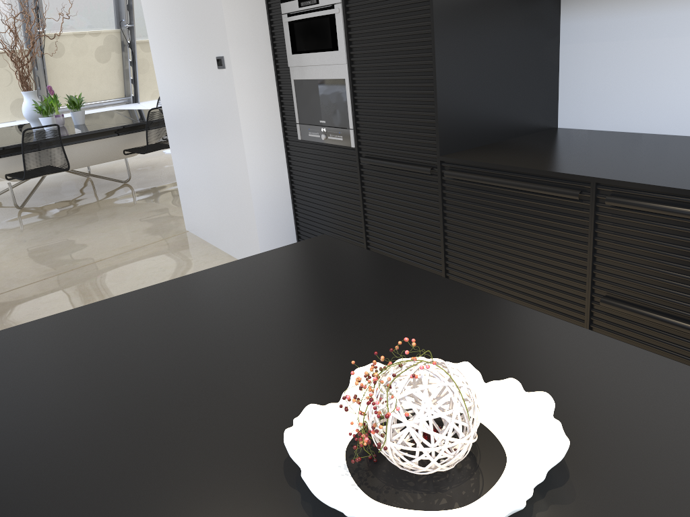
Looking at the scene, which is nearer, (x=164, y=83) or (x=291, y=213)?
(x=291, y=213)

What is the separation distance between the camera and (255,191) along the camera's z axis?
147 inches

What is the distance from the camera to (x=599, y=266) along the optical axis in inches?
83.2

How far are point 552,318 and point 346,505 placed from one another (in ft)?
1.93

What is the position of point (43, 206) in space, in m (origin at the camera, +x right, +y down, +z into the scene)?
(-3.31, -0.57, 6.56)

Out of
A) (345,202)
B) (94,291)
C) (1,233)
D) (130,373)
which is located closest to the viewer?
(130,373)

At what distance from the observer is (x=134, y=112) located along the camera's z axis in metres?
7.93

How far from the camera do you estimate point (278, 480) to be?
29.7 inches

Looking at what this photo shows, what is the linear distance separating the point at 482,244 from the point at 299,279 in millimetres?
1368

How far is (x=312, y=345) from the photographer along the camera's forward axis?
1087 mm

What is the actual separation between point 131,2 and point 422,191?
27.9 ft

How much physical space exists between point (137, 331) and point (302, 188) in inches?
102

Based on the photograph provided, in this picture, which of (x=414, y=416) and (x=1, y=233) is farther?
(x=1, y=233)

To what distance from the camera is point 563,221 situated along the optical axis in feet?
7.19

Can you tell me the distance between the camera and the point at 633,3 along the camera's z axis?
257 centimetres

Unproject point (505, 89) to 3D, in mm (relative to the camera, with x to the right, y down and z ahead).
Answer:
(739, -780, 2761)

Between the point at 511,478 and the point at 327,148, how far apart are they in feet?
9.27

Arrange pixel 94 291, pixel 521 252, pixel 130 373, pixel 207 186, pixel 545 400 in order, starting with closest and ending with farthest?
1. pixel 545 400
2. pixel 130 373
3. pixel 521 252
4. pixel 94 291
5. pixel 207 186

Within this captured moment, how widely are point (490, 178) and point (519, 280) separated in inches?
17.0

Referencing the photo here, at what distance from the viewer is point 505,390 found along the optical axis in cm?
84

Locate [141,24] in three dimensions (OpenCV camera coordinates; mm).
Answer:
(-3422, -3931, 10032)

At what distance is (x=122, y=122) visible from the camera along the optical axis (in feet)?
22.3

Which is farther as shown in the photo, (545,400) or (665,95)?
(665,95)
